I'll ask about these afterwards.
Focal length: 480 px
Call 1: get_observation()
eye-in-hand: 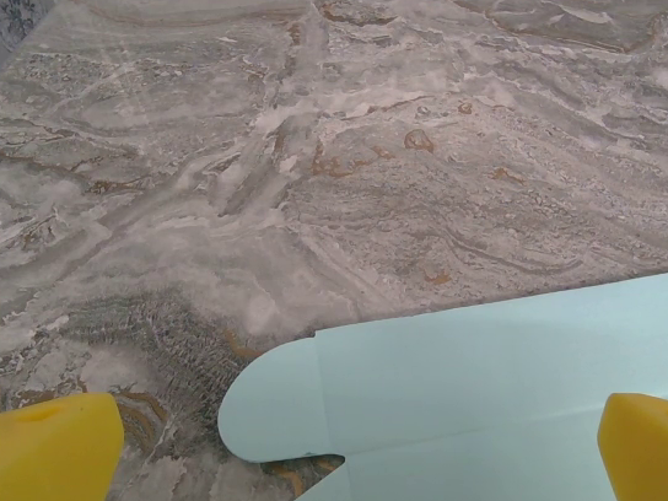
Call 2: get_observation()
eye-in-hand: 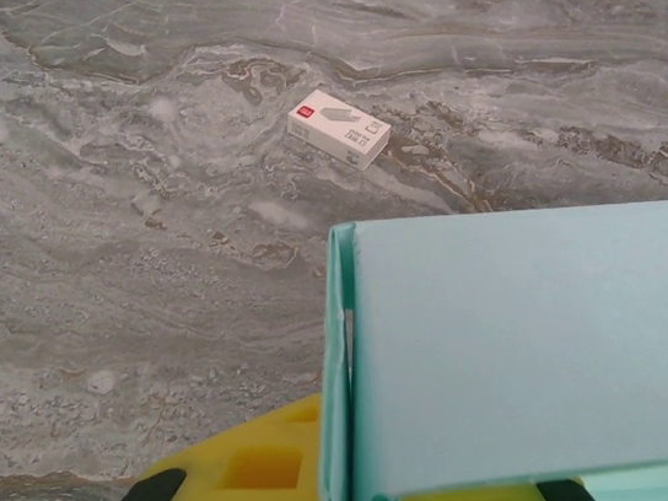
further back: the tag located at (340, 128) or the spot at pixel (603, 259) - The tag located at (340, 128)
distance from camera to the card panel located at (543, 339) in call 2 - 2 inches
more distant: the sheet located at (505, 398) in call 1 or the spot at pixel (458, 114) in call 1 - The spot at pixel (458, 114) in call 1
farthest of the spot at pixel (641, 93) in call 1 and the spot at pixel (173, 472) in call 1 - The spot at pixel (641, 93) in call 1
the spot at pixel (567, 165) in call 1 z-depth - 8 inches
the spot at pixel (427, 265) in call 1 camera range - 7 inches
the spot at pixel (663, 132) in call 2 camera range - 13 inches
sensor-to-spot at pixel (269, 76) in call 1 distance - 10 inches
